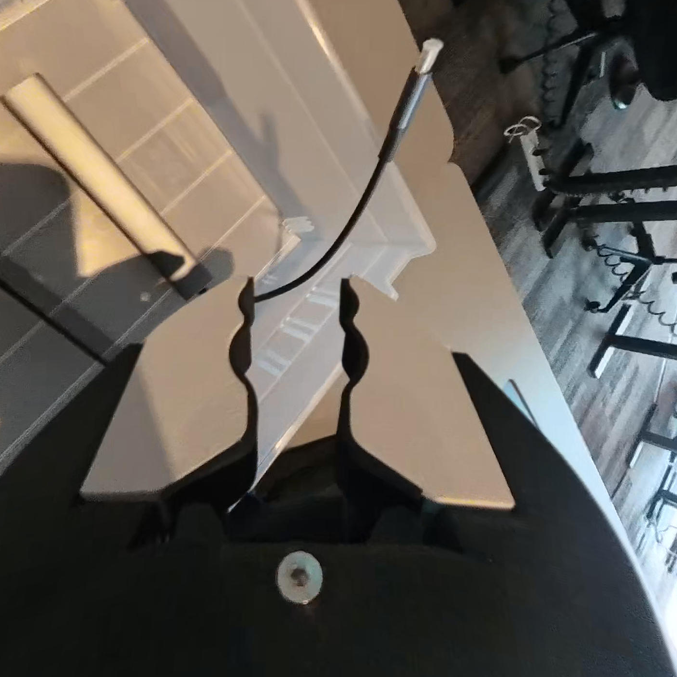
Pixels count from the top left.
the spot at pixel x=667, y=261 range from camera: 88.4 inches
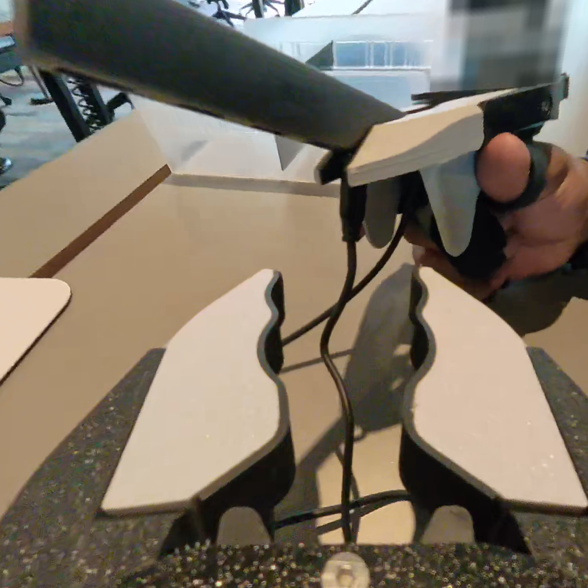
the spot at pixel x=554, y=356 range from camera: 8.4 inches
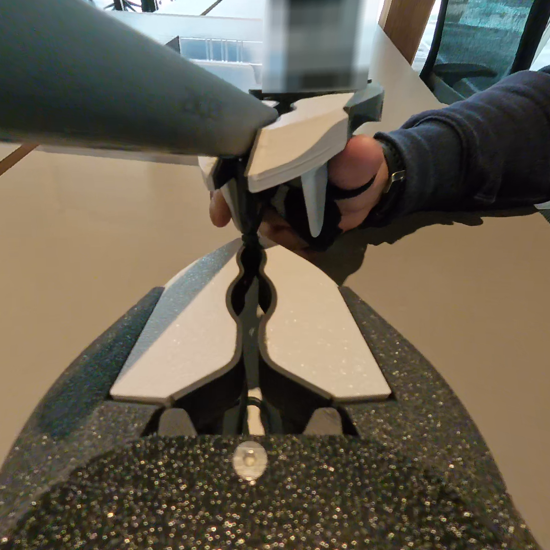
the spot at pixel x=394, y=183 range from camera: 9.3 inches
